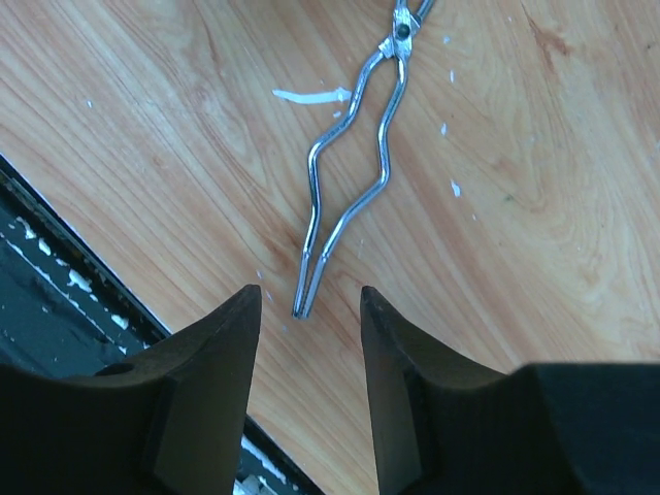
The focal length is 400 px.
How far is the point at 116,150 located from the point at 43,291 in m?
0.066

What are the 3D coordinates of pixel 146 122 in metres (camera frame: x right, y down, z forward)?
(-0.069, -0.047, 0.153)

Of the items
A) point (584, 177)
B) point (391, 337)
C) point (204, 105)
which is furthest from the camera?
point (584, 177)

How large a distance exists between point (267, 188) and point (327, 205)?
2.6 centimetres

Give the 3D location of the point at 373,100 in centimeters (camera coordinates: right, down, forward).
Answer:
(1.9, -5.8, 16.2)

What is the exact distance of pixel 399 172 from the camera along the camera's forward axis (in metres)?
0.170

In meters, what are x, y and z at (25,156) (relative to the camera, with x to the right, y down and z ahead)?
(-0.115, -0.034, 0.151)

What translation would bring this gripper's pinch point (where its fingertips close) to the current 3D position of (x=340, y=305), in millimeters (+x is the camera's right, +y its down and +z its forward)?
(13, 8, 32)

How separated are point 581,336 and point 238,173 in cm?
18.5

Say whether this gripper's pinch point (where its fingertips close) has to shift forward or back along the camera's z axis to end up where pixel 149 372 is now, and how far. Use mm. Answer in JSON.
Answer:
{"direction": "back", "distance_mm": 78}

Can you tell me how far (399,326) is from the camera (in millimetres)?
103

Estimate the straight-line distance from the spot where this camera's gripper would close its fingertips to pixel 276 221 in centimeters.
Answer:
3.8

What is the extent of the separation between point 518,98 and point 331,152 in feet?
0.273

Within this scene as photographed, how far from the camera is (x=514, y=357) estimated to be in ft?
0.653

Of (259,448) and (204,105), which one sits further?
(259,448)

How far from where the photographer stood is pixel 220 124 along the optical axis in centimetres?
15.7

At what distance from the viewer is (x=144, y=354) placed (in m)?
0.085

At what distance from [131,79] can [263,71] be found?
49 millimetres

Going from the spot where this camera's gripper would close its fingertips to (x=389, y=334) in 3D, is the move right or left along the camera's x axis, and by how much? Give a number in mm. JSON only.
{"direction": "right", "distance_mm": 21}

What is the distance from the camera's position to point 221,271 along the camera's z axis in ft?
0.558

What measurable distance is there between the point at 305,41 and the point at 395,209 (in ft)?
0.250

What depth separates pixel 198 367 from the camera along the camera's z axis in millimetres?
78

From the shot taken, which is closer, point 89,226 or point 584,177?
point 89,226

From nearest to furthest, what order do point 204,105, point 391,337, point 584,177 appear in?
1. point 391,337
2. point 204,105
3. point 584,177

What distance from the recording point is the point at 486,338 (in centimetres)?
19.4

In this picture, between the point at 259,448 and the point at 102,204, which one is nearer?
the point at 102,204

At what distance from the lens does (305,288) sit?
0.577 ft
